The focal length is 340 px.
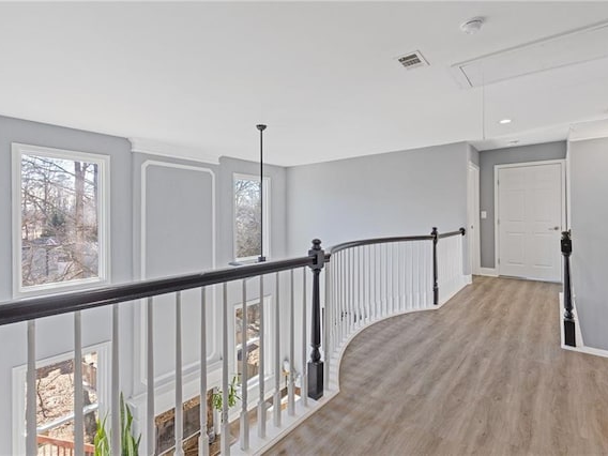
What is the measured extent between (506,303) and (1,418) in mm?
5693

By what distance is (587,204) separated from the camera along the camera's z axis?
4116mm

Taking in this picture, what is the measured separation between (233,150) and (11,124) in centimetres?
273

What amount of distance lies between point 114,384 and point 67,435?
3533 mm

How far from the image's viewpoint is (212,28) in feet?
6.36

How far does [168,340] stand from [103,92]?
3318 millimetres

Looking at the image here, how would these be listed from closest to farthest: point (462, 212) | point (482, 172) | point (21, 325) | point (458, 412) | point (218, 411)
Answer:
point (458, 412)
point (21, 325)
point (218, 411)
point (462, 212)
point (482, 172)

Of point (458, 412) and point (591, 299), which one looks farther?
point (591, 299)

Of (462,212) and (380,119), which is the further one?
(462,212)

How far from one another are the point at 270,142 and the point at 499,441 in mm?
4210

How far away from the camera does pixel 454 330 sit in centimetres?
335

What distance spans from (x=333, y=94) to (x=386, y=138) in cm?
196

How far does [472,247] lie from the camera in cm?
616

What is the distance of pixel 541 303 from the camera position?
4329 mm

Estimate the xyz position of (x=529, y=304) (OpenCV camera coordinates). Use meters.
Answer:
(2.79, 0.95, 4.28)

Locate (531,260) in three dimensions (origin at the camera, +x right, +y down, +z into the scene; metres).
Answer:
(3.86, 0.55, 5.87)

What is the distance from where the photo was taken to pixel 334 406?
2.01 meters

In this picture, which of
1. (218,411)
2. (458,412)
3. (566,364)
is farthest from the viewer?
(218,411)

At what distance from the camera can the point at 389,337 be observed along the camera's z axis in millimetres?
3143

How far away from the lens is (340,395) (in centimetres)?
214

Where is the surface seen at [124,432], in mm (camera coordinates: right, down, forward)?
(-1687, 1925, 3145)

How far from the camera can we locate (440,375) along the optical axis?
94.7 inches

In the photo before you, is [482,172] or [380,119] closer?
[380,119]
